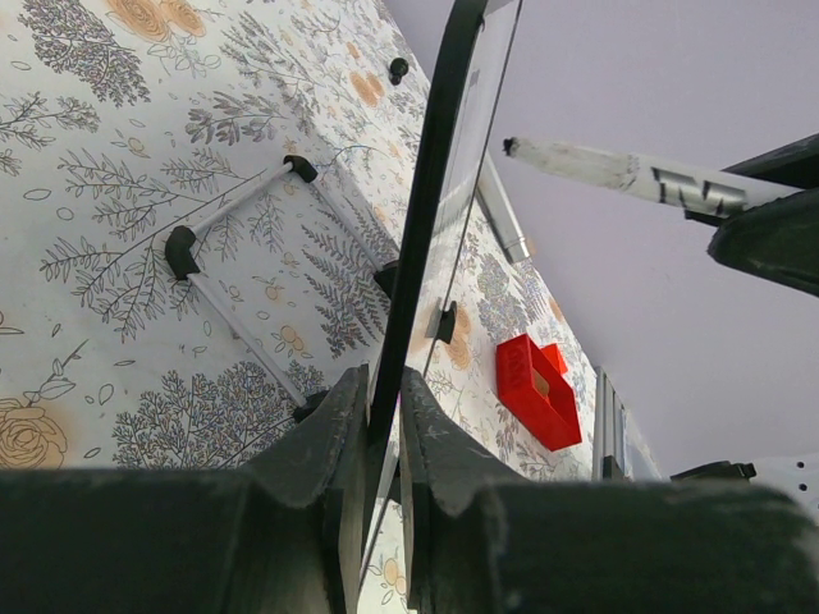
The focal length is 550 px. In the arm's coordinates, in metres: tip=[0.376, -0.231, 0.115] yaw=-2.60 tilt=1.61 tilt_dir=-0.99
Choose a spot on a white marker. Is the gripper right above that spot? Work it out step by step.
White marker: pixel (712, 192)
Where the gripper would land: (161, 491)
Error right in the image ~ 0.013 m
Error up in the image ~ 0.019 m
Image right, in the arm's axes = (cos(yaw), sin(yaw)) = (cos(-2.60), sin(-2.60)) = (-0.857, -0.516)
Image up, in the arm's axes = (-sin(yaw), cos(yaw)) = (0.516, -0.857)
Move = error right * image right + error up * image up = 0.013 * (-0.857, -0.516) + 0.019 * (0.516, -0.857) = (-0.001, -0.023) m
New position = tip + move = (0.376, -0.231) + (-0.001, -0.023) = (0.375, -0.254) m
Length of the move = sqrt((-0.001)**2 + (-0.023)**2) = 0.023 m
Lined up (within 0.02 m)? 0.023 >= 0.02, so no
